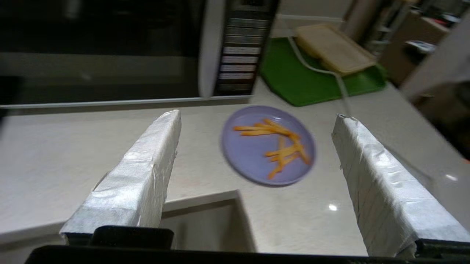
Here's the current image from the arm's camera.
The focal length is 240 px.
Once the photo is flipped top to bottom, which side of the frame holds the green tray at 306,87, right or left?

right

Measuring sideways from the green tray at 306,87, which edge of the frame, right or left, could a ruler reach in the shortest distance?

right

